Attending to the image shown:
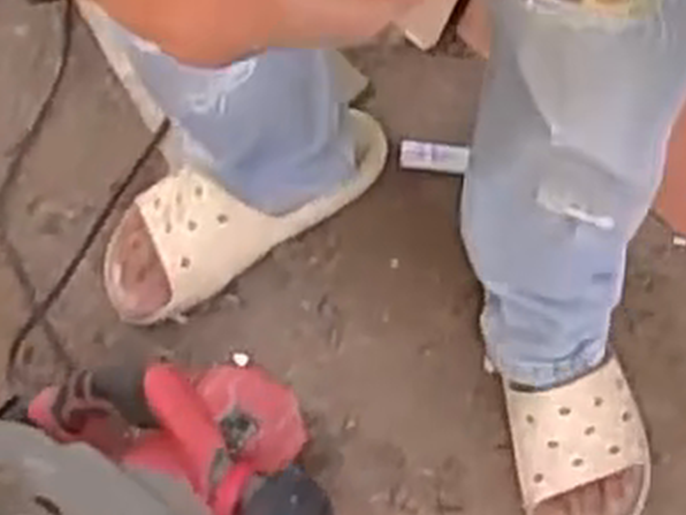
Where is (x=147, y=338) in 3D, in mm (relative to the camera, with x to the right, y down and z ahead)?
(-163, 68, 1119)

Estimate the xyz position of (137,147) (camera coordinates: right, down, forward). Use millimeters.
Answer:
(-184, -99, 1192)

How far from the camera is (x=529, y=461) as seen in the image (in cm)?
100.8

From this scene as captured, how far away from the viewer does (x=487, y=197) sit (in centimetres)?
86.0

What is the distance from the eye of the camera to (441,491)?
107.3cm

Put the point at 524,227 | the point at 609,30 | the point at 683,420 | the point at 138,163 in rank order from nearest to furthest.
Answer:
1. the point at 609,30
2. the point at 524,227
3. the point at 683,420
4. the point at 138,163

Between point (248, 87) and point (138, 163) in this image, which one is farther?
point (138, 163)

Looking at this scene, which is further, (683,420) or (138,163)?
(138,163)

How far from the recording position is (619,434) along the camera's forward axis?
1000 millimetres

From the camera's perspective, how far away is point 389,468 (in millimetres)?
1084

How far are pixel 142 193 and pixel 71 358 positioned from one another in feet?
0.497

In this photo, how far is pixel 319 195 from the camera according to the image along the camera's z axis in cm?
107.1

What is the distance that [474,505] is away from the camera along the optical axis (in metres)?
1.064

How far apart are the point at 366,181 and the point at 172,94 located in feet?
0.937

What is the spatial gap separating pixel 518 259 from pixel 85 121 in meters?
0.494

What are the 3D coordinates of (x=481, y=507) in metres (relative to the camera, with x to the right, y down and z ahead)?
(0.114, 0.204, 1.064)

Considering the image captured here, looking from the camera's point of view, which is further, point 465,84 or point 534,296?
point 465,84

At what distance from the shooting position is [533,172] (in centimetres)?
82.5

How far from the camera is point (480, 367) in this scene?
1.100 meters

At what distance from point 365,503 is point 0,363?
0.320 metres

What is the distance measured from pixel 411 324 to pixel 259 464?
205 mm

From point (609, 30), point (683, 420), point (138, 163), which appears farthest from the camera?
point (138, 163)

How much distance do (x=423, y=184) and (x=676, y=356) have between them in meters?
0.266
